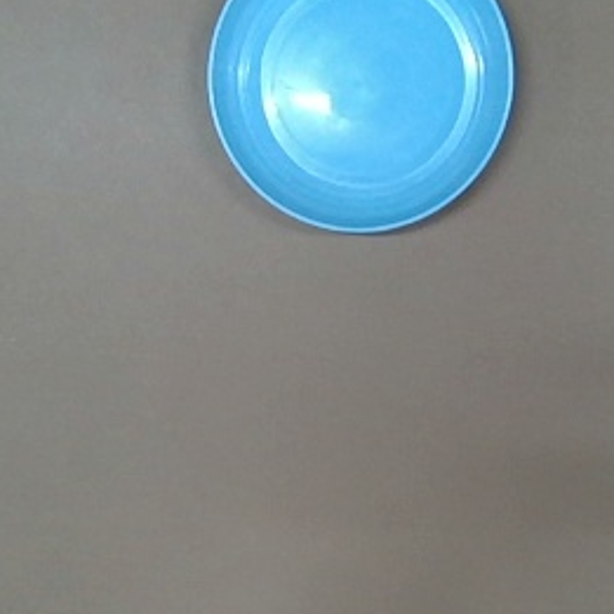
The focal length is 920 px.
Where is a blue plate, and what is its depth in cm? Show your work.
Pixel: (363, 45)
Edges: (208, 75), (511, 75)
Apparent size = 511 - 208 = 303 px
Physical size ≈ 19.9 cm
Distance from the camera = focal length · physical size / apparent size = 920 · 19.9 / 303 = 60.4 cm
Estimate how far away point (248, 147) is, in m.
0.61
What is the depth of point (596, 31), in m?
0.61
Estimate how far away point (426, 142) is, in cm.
61.4
